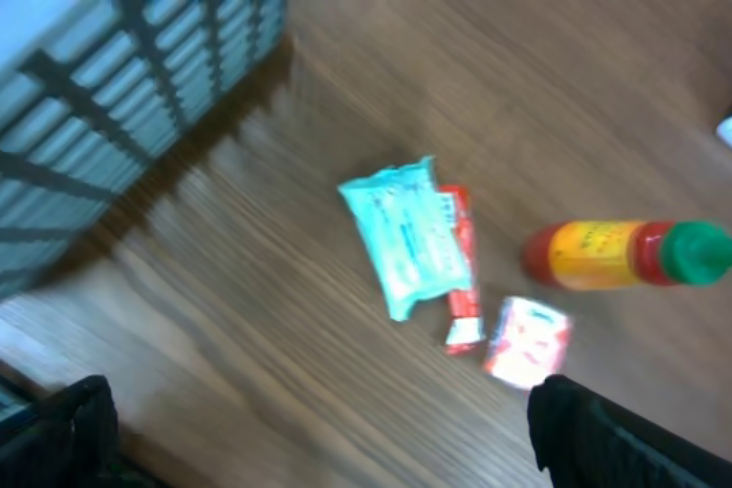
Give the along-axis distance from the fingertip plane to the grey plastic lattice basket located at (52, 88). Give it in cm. 8.9 centimetres in the pointing direction.
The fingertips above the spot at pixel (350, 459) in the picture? Yes.
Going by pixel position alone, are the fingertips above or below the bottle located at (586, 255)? The fingertips appear below the bottle located at (586, 255) in the 2D image.
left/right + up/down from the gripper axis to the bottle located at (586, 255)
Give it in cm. You'd move 19.6 centimetres right and 8.2 centimetres down.
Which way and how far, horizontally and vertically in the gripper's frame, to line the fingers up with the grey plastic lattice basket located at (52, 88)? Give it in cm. It's 9.6 centimetres left and 5.4 centimetres up.
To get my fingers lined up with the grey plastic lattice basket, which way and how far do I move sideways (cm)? About 9.6 centimetres left, I think.
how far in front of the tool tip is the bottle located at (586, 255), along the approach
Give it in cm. 22.6 centimetres along the approach axis.
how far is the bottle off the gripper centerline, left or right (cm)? It's 19.6 centimetres right.
